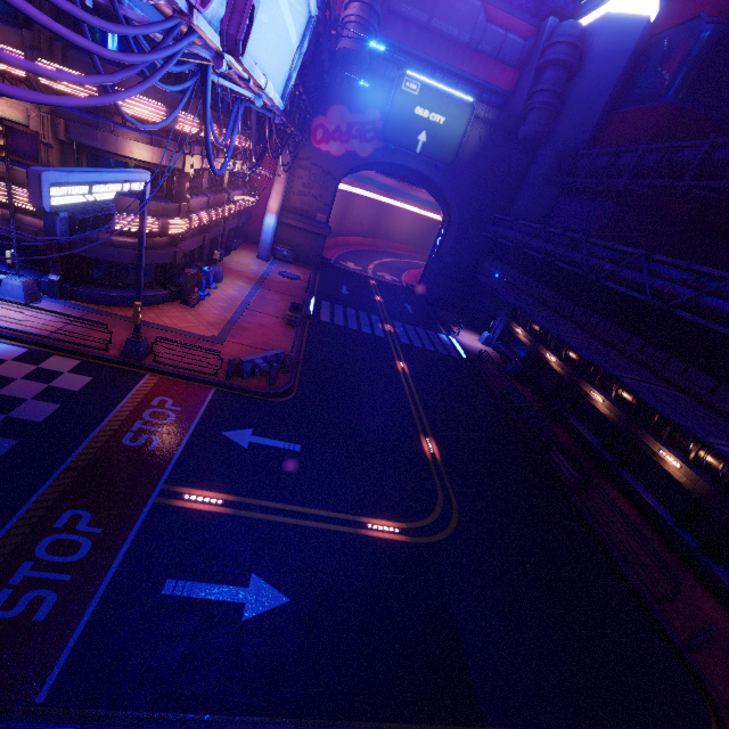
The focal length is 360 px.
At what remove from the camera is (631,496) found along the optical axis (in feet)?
58.0

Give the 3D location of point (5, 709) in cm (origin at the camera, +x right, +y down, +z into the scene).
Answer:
(-602, 578, 611)

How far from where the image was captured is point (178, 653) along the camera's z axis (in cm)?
746

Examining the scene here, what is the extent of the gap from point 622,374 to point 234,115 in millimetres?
19159

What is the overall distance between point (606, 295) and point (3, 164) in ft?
104

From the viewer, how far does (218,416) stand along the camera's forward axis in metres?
14.0

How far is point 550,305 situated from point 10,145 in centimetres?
3100

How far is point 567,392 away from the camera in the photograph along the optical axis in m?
23.8

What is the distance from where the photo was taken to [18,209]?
50.7 feet

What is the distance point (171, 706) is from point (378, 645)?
443 centimetres

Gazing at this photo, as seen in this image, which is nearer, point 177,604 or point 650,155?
point 177,604

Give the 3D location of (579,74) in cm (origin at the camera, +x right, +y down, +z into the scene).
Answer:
(1887, -2547, 3203)

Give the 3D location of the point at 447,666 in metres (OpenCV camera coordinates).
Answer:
(2.00, 7.32, 8.82)

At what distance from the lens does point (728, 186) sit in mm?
18734

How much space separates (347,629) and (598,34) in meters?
45.5

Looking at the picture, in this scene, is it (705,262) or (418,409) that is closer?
(418,409)

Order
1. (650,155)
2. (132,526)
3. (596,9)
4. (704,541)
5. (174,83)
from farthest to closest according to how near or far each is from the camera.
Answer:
(596,9) → (650,155) → (174,83) → (704,541) → (132,526)

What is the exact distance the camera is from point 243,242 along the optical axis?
1491 inches

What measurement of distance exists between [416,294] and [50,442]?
124 feet

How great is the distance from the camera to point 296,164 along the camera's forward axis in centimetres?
3453

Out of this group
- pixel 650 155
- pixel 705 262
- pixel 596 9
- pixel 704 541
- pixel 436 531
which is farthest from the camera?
pixel 596 9

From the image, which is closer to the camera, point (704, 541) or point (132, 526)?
point (132, 526)

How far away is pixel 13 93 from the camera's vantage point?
4164mm
